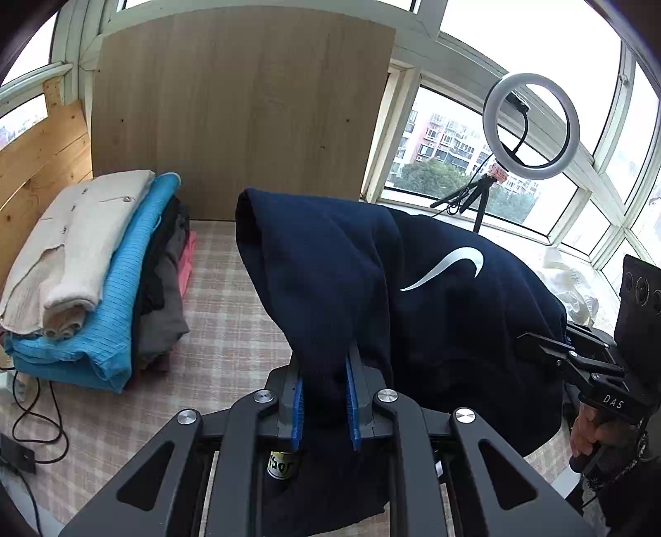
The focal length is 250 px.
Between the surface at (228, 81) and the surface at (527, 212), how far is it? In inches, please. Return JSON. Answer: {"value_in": 40.4}
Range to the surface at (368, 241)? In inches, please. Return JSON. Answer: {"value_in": 4.9}
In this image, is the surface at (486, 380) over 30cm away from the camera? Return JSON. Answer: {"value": false}
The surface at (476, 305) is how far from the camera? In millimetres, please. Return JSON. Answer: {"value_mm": 133}
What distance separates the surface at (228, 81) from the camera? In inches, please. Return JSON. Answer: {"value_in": 9.9}
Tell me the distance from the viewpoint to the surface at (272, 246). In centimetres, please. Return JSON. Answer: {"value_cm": 10.2}
